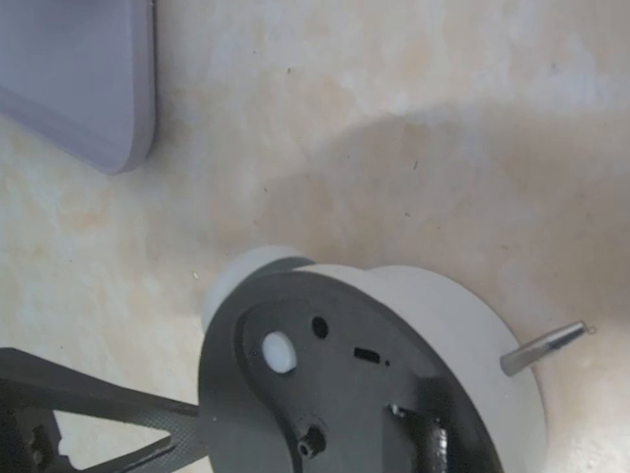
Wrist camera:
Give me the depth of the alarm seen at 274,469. 13.5 cm
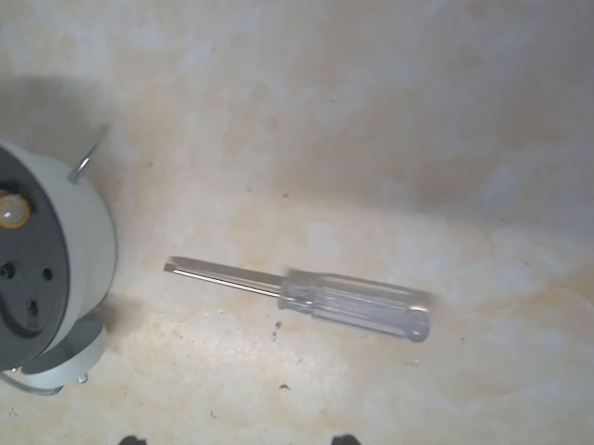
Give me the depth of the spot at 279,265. 18.8 cm
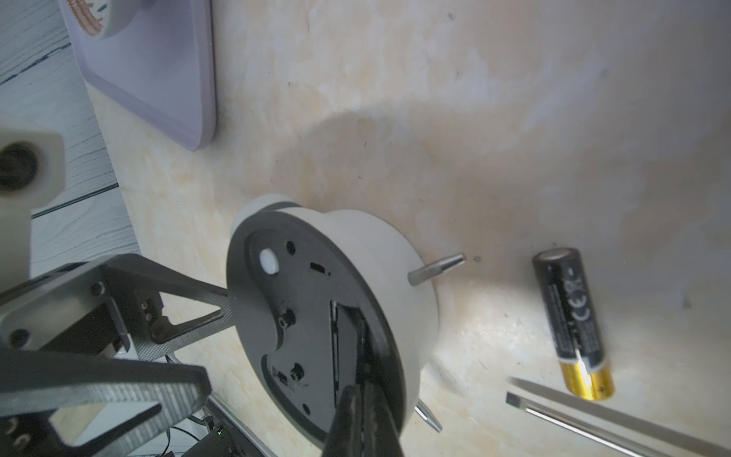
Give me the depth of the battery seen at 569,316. 8.7 cm
